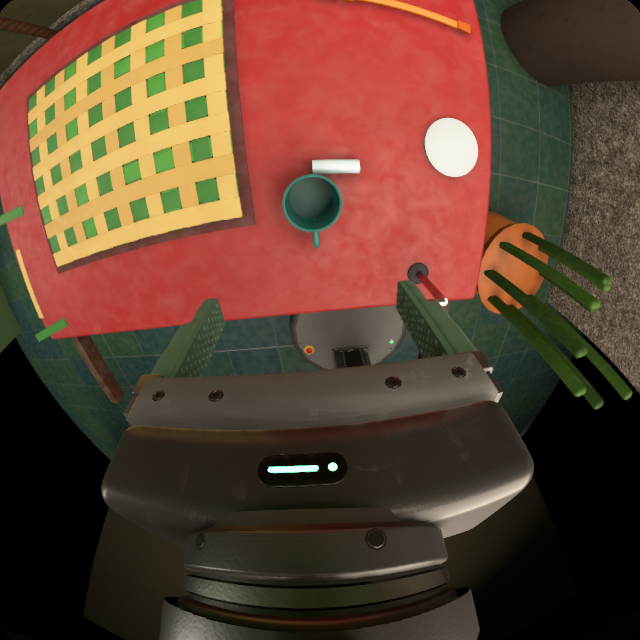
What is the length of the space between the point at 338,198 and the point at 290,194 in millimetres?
105

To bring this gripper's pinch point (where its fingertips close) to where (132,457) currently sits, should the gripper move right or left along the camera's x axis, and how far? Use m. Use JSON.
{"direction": "left", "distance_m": 0.041}

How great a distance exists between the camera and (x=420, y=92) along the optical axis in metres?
0.338

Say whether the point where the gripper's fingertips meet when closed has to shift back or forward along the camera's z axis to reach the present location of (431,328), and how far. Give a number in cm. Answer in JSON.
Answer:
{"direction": "back", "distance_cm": 5.0}

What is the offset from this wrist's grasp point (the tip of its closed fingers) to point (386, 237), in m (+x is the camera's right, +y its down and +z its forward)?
(0.137, -0.150, 0.331)

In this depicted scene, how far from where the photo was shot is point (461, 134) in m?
0.369

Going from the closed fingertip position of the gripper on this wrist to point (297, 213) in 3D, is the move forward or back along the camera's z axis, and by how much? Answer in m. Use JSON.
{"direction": "forward", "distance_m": 0.294}

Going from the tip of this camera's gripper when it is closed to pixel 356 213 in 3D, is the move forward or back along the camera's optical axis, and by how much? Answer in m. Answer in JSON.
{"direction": "forward", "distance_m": 0.304}

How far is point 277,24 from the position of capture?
0.842ft

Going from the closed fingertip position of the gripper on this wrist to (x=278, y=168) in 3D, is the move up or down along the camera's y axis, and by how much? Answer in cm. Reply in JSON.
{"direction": "up", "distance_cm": 25.6}

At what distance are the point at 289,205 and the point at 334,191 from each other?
81mm

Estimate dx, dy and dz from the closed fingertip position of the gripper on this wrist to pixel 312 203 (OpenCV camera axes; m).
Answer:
(-0.006, -0.198, 0.285)

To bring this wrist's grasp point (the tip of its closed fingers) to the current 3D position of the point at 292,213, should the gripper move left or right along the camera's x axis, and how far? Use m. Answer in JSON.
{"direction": "left", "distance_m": 0.039}

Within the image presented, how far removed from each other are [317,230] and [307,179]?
0.377 feet

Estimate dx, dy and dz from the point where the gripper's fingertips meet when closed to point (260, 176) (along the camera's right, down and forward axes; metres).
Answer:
(-0.098, -0.244, 0.258)

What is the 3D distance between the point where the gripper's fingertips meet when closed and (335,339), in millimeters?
1086

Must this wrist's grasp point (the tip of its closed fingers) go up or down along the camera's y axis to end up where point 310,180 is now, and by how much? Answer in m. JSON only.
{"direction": "up", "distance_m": 0.234}

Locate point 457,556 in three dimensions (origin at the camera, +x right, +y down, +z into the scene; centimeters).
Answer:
(131.4, 226.0, 160.1)

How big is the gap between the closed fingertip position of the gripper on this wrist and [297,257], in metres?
0.365

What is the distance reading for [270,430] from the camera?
0.061m
